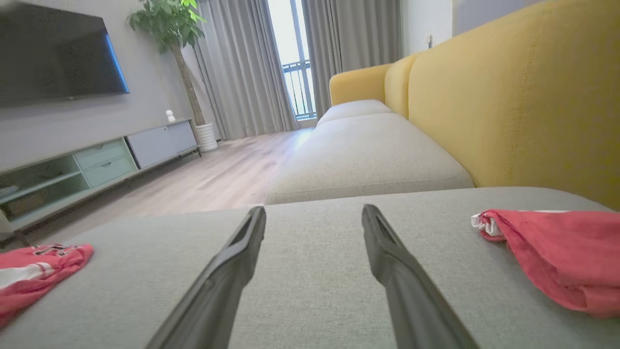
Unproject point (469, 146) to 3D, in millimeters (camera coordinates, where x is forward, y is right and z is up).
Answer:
(629, 425, 126)

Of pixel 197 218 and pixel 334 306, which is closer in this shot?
pixel 334 306

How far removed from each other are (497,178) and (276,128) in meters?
3.67

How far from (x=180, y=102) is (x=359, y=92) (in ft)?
8.01

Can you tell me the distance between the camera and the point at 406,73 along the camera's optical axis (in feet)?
4.85

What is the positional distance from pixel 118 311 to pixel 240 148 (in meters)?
3.07

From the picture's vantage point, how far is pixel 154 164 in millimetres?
2387

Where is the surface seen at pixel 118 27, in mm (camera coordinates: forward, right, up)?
(2446, -2058, 1785)

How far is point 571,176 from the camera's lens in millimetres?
465

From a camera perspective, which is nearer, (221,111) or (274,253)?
(274,253)

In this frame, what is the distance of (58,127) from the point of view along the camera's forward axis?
1891mm

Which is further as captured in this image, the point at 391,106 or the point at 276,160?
the point at 276,160

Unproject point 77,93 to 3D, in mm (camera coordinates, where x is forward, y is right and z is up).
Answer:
(1963, -2006, 863)

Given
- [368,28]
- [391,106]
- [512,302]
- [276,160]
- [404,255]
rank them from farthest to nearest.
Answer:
[368,28], [276,160], [391,106], [512,302], [404,255]

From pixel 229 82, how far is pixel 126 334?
4125 millimetres

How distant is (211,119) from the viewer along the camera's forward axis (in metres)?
3.87

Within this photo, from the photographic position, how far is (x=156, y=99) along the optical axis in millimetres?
2880

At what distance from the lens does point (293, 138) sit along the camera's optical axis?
3187 mm

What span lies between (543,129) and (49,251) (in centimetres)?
98.4

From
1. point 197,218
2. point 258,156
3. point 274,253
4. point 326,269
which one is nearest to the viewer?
point 326,269

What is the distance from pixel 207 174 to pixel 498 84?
2239 mm

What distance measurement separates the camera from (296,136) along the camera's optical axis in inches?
129.19

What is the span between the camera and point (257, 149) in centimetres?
292.3
